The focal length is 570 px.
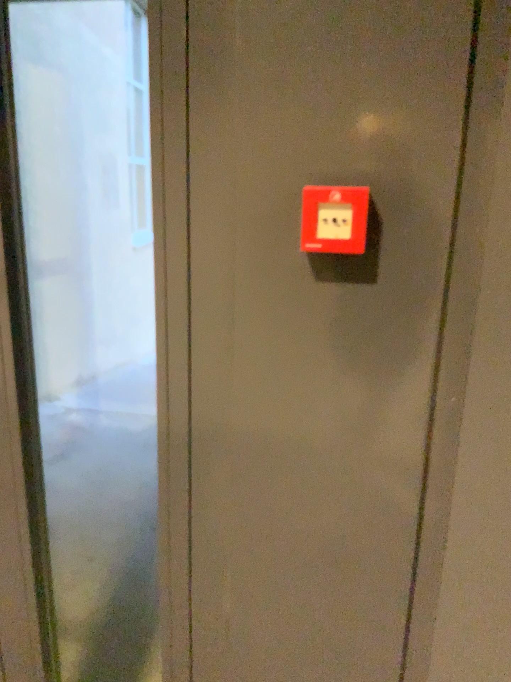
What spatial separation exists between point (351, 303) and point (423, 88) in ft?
0.99

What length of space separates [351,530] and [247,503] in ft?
0.58

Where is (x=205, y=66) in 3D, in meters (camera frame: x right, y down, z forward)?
(-0.07, -0.37, 0.80)

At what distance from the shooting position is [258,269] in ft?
2.82

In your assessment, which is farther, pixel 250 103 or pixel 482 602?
pixel 482 602

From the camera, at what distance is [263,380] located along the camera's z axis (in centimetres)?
90

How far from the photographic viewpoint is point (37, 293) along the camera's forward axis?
3525 mm

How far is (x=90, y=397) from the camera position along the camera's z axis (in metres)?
3.70

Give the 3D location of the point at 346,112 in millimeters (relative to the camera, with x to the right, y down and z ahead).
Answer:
(124, -299, 777)

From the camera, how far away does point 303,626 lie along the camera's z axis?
101cm

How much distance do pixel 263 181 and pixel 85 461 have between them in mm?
2686

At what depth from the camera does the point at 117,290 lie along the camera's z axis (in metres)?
3.40

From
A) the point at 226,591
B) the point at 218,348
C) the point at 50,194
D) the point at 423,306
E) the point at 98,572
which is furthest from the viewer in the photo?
the point at 50,194

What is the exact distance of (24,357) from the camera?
1038mm

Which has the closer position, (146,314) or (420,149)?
(420,149)

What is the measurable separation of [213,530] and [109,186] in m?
2.66

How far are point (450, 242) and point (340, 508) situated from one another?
452 millimetres

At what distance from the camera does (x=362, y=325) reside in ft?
2.79

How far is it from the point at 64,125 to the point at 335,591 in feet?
9.91

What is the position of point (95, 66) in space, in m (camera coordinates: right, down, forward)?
(-0.85, -1.43, 3.09)

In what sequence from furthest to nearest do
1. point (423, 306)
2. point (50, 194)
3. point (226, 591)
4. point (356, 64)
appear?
point (50, 194) > point (226, 591) > point (423, 306) > point (356, 64)

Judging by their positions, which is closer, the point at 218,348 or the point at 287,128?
the point at 287,128

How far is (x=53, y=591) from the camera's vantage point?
2.18 m
